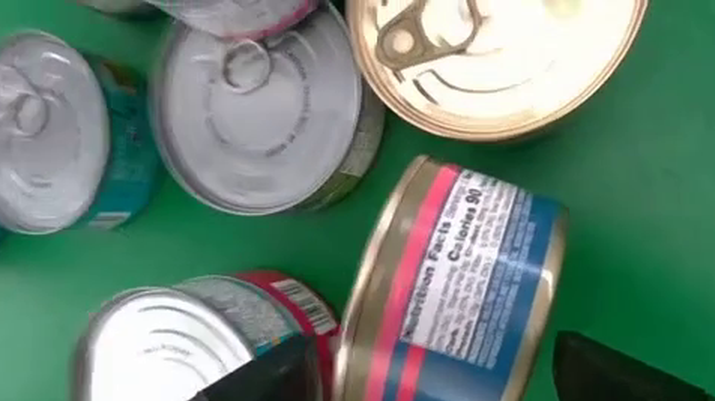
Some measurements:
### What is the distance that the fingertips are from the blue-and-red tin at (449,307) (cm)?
~1.4 centimeters

